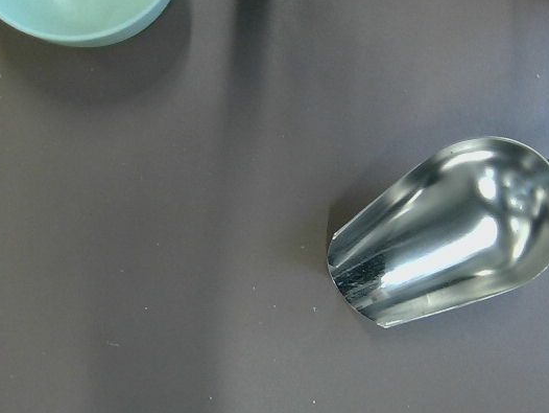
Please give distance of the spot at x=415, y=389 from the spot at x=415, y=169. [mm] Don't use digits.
One hundred fifty millimetres.
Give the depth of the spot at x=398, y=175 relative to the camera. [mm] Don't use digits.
Three hundred thirty-eight millimetres.
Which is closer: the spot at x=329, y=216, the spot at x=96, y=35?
The spot at x=96, y=35.
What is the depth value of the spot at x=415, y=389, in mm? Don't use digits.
Three hundred thirty-one millimetres.
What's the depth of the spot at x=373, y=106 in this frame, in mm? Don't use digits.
Three hundred thirty-nine millimetres.
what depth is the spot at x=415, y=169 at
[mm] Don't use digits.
Three hundred fifteen millimetres.
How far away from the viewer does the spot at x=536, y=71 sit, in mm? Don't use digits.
Three hundred forty-four millimetres.
